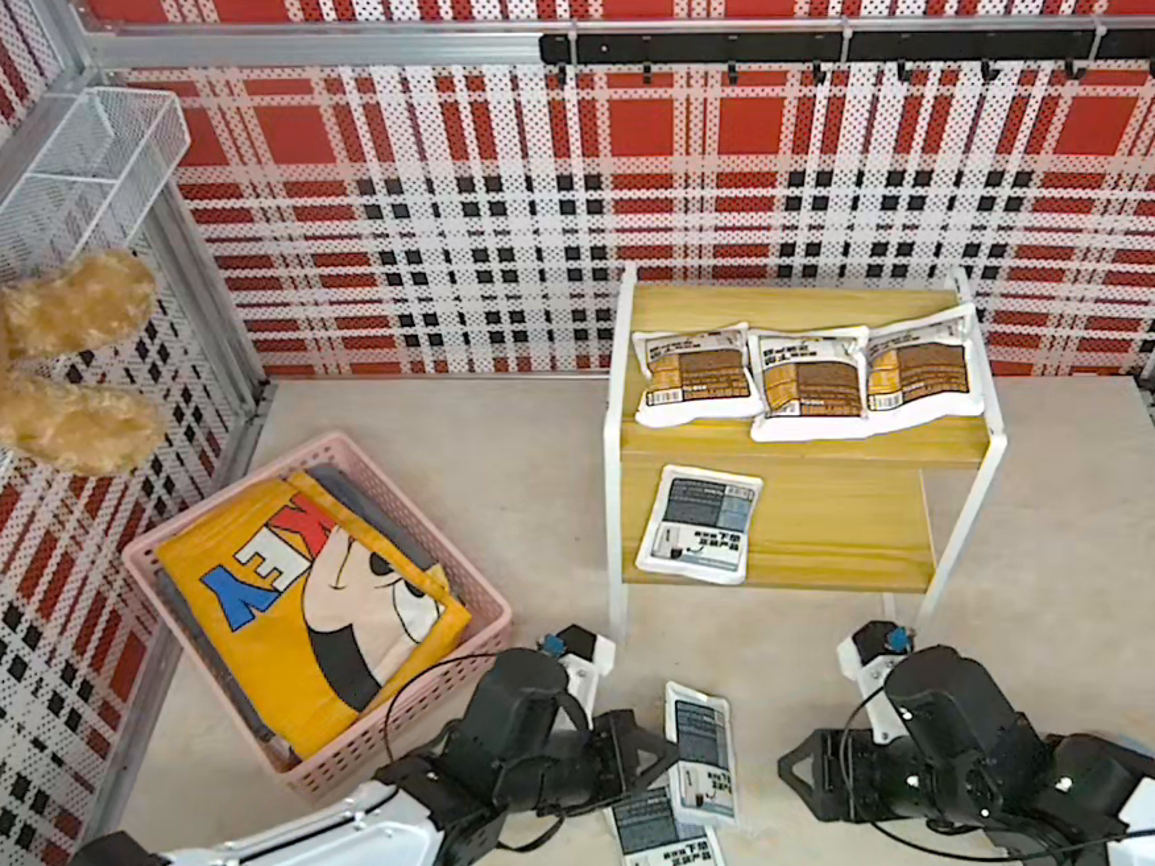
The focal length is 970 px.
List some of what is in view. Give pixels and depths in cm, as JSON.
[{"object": "black hook rail", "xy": [1071, 48], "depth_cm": 90.6}]
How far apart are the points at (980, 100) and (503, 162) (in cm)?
50.6
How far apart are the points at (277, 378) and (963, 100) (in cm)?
90.1
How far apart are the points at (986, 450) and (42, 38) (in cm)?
91.2
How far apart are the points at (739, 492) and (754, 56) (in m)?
0.41
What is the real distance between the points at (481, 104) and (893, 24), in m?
0.42
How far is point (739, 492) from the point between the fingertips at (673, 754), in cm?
24.4
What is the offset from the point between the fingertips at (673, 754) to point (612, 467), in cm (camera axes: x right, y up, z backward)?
-4.6, 25.0, 11.2
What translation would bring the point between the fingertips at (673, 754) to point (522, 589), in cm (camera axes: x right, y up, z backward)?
-16.9, 11.4, -24.9
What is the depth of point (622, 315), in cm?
78.9
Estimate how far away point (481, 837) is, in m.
0.65
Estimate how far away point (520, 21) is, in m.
0.93
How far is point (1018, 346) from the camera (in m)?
1.25
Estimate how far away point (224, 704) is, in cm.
87.2
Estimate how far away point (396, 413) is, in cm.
125.0
